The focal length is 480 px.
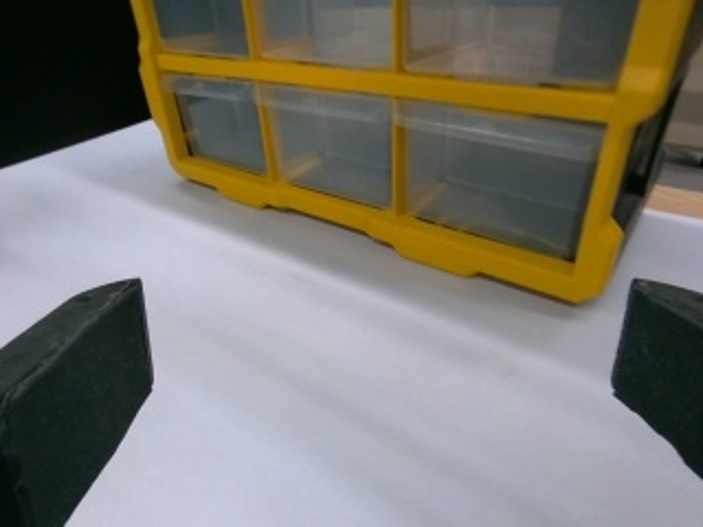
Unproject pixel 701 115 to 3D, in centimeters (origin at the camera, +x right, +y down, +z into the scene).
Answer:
(74.9, -31.8, 103.7)

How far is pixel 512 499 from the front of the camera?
0.607ft

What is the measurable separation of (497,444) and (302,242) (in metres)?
0.20

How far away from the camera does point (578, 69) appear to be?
0.744 feet

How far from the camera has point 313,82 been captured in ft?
1.03

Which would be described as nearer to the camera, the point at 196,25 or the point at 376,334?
the point at 376,334

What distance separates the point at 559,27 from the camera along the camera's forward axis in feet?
0.74

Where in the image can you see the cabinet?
(400, 132)

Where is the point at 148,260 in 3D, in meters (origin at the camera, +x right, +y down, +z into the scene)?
(-0.152, -0.002, 0.351)

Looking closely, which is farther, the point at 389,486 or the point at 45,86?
the point at 45,86

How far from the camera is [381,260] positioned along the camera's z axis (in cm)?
33.0

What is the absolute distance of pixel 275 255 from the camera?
34.5 centimetres

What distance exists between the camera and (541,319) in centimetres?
27.1

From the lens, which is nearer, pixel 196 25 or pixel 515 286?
pixel 515 286

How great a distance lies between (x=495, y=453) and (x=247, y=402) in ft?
0.38

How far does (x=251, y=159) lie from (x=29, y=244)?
0.642 ft

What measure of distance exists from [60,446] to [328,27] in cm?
29.2

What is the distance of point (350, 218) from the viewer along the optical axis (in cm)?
35.1
